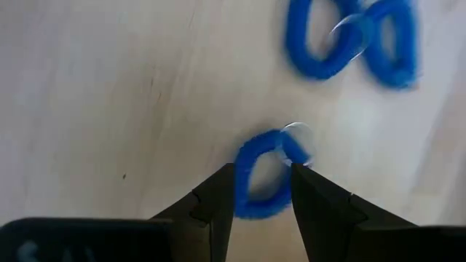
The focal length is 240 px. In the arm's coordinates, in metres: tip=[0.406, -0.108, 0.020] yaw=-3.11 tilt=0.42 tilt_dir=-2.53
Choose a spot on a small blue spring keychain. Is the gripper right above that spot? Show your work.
Small blue spring keychain: pixel (256, 177)
Spot straight below the gripper: (245, 167)
Error right in the image ≈ 0.010 m
Error up in the image ≈ -0.008 m
Image right, in the arm's axes = (cos(yaw), sin(yaw)) = (cos(-3.11), sin(-3.11)) = (-1.000, -0.032)
Image up, in the arm's axes = (-sin(yaw), cos(yaw)) = (0.032, -1.000)
Move = error right × image right + error up × image up = 0.010 × (-1.000, -0.032) + (-0.008) × (0.032, -1.000) = (-0.010, 0.008) m
Goal = tip + move = (0.406, -0.108) + (-0.010, 0.008) = (0.396, -0.100) m
Distance to move = √((-0.010)² + 0.008²) = 0.013 m
Lined up (within 0.02 m)? 0.013 < 0.02, so yes
